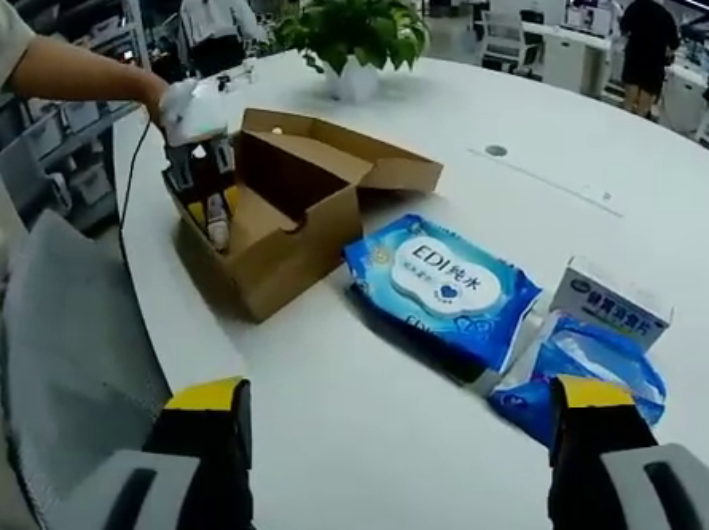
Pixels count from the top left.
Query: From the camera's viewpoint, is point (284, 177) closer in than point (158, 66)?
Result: Yes
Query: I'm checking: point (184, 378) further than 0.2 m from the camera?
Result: Yes
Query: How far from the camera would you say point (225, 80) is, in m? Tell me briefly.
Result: Roughly 1.23 m from the viewpoint.
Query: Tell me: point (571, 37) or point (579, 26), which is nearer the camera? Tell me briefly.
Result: Should be point (571, 37).
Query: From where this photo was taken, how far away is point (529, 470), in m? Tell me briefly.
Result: It's roughly 0.20 m from the lens.
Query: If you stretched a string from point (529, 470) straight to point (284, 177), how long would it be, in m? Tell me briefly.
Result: ~0.44 m
